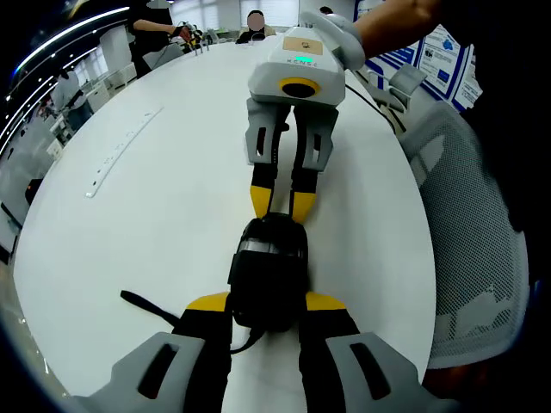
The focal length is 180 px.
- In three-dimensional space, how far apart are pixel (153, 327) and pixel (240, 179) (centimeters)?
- around 21.9 centimeters
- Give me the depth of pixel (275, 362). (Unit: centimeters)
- around 13.0 centimeters
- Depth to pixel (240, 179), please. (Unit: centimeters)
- around 24.0 centimeters
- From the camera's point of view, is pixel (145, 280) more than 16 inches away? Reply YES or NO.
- NO
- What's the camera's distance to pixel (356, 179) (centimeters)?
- around 24.7 centimeters
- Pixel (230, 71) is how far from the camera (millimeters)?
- around 510 millimeters
